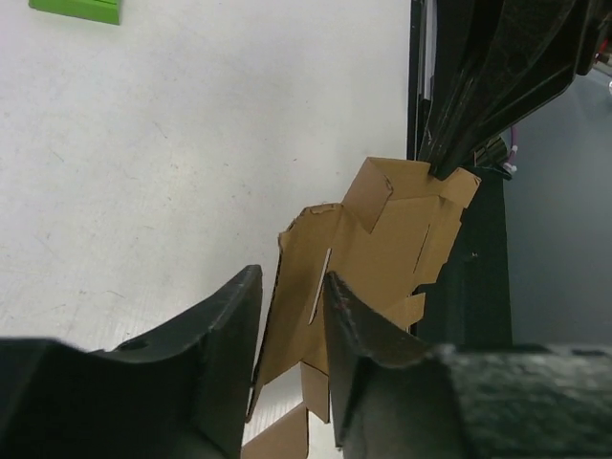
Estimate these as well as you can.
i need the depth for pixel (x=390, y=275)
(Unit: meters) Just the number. 0.229
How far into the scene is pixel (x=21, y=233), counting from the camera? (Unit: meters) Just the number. 0.323
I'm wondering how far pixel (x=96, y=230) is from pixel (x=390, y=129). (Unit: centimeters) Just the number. 37.3
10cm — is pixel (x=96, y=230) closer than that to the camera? No.
